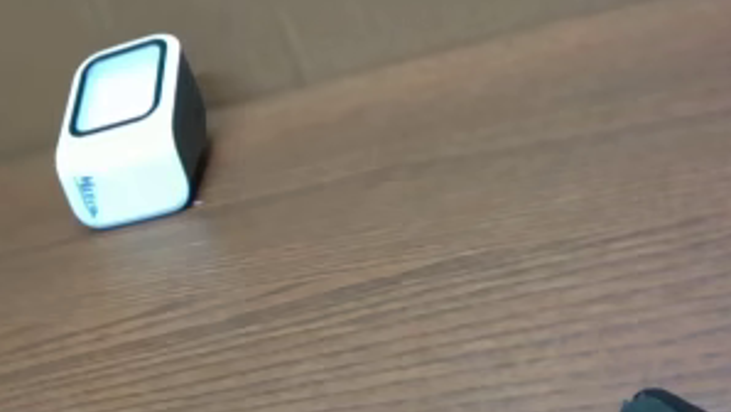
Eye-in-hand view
Which one's nearer, the point at column 489, row 148 or the point at column 293, row 52?
The point at column 489, row 148.

How far is the point at column 489, row 148 away from the point at column 300, row 253?
Roughly 12.9 centimeters.

depth from camera for the point at column 435, row 38
Roughly 61.7 centimeters.

How far away from the viewer does the point at column 300, row 253 sit?
Roughly 45.2 centimeters.

What's nearer the camera in this picture, the point at column 271, row 165 or the point at column 62, row 87?
The point at column 271, row 165.

What's the depth of the point at column 683, row 332 in this frame?
Roughly 33.5 centimeters.

